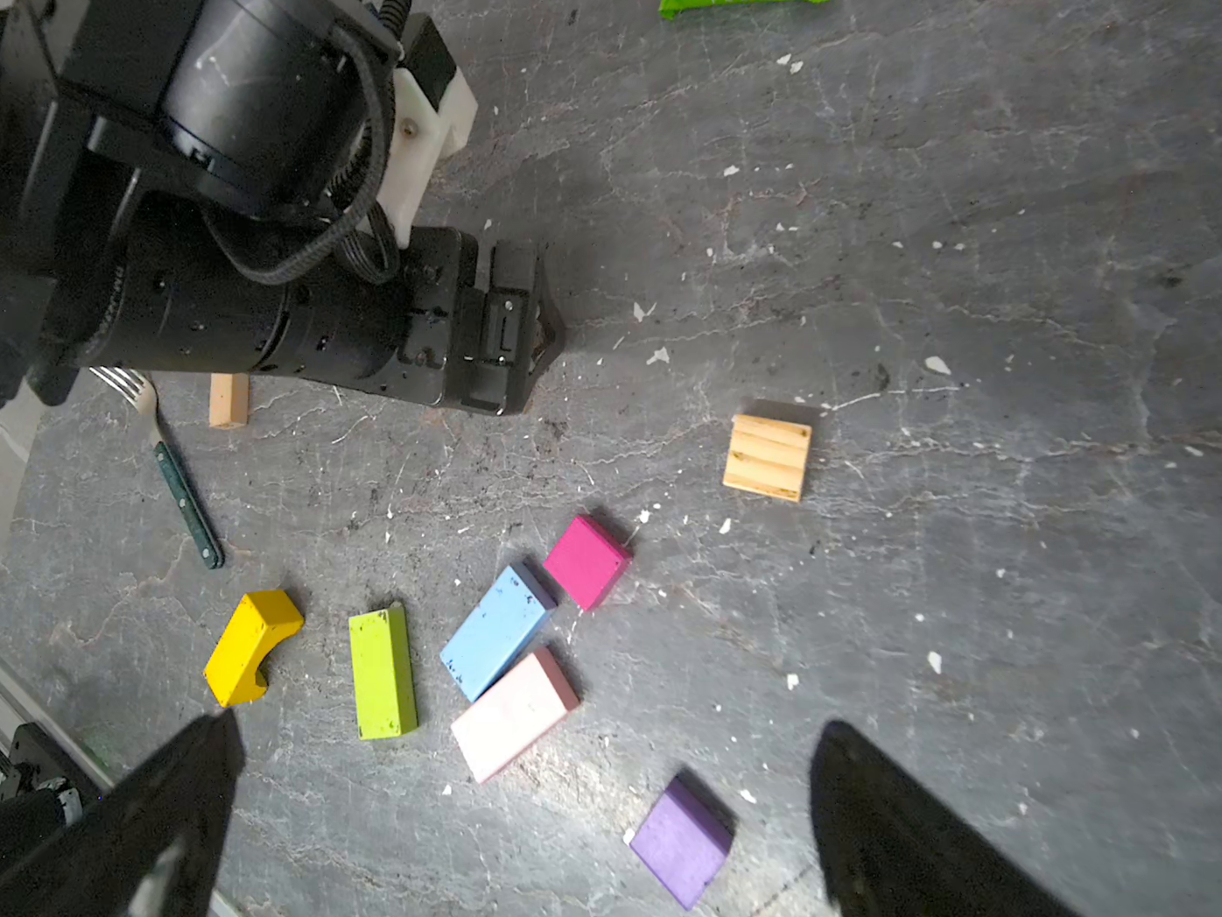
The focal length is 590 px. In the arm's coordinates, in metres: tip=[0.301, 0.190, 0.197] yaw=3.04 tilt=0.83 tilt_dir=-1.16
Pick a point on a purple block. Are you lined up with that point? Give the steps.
Purple block: at (684, 840)
Spot straight below the gripper: (719, 626)
Error right in the image ~ -0.016 m
Error up in the image ~ -0.075 m
Image right, in the arm's axes = (cos(yaw), sin(yaw)) = (cos(3.04), sin(3.04)) = (-0.995, 0.101)
Image up, in the arm's axes = (-sin(yaw), cos(yaw)) = (-0.101, -0.995)
Move = error right * image right + error up * image up = -0.016 * (-0.995, 0.101) + (-0.075) * (-0.101, -0.995) = (0.023, 0.073) m
Goal = tip + move = (0.301, 0.190) + (0.023, 0.073) = (0.324, 0.263) m
Length of the move = sqrt(0.023**2 + 0.073**2) = 0.077 m
Lined up (within 0.02 m)? 0.077 >= 0.02, so no
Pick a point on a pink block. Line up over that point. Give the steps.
Pink block: at (526, 705)
Spot straight below the gripper: (719, 626)
Error right in the image ~ -0.087 m
Error up in the image ~ -0.035 m
Image right, in the arm's axes = (cos(yaw), sin(yaw)) = (cos(3.04), sin(3.04)) = (-0.995, 0.101)
Image up, in the arm's axes = (-sin(yaw), cos(yaw)) = (-0.101, -0.995)
Move = error right * image right + error up * image up = -0.087 * (-0.995, 0.101) + (-0.035) * (-0.101, -0.995) = (0.090, 0.026) m
Goal = tip + move = (0.301, 0.190) + (0.090, 0.026) = (0.391, 0.216) m
Length of the move = sqrt(0.090**2 + 0.026**2) = 0.094 m
Lined up already (within 0.02 m)? 0.094 >= 0.02, so no
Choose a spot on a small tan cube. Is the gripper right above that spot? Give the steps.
Small tan cube: at (771, 446)
Spot straight below the gripper: (719, 626)
Error right in the image ~ 0.029 m
Error up in the image ~ 0.069 m
Image right, in the arm's axes = (cos(yaw), sin(yaw)) = (cos(3.04), sin(3.04)) = (-0.995, 0.101)
Image up, in the arm's axes = (-sin(yaw), cos(yaw)) = (-0.101, -0.995)
Move = error right * image right + error up * image up = 0.029 * (-0.995, 0.101) + 0.069 * (-0.101, -0.995) = (-0.036, -0.066) m
Goal = tip + move = (0.301, 0.190) + (-0.036, -0.066) = (0.265, 0.124) m
Length of the move = sqrt((-0.036)**2 + (-0.066)**2) = 0.075 m
Lined up (within 0.02 m)? 0.075 >= 0.02, so no
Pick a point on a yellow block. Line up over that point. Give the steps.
Yellow block: at (270, 617)
Spot straight below the gripper: (719, 626)
Error right in the image ~ -0.257 m
Error up in the image ~ -0.004 m
Image right, in the arm's axes = (cos(yaw), sin(yaw)) = (cos(3.04), sin(3.04)) = (-0.995, 0.101)
Image up, in the arm's axes = (-sin(yaw), cos(yaw)) = (-0.101, -0.995)
Move = error right * image right + error up * image up = -0.257 * (-0.995, 0.101) + (-0.004) * (-0.101, -0.995) = (0.256, -0.022) m
Goal = tip + move = (0.301, 0.190) + (0.256, -0.022) = (0.557, 0.168) m
Length of the move = sqrt(0.256**2 + (-0.022)**2) = 0.257 m
Lined up already (within 0.02 m)? 0.257 >= 0.02, so no
